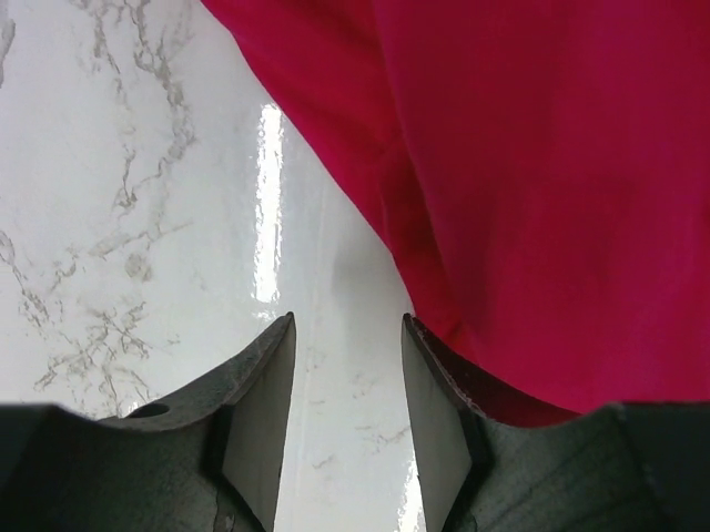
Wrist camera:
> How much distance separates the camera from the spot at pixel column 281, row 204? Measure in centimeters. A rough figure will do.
17 centimeters
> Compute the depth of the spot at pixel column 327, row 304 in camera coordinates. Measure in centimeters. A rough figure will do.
19 centimeters
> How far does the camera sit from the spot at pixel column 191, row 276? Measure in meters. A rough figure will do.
0.19 meters
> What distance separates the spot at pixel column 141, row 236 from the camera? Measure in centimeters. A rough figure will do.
19 centimeters
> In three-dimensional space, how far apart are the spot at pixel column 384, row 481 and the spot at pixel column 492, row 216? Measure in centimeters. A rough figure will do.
15 centimeters
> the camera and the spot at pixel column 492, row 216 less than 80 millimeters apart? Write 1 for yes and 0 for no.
0
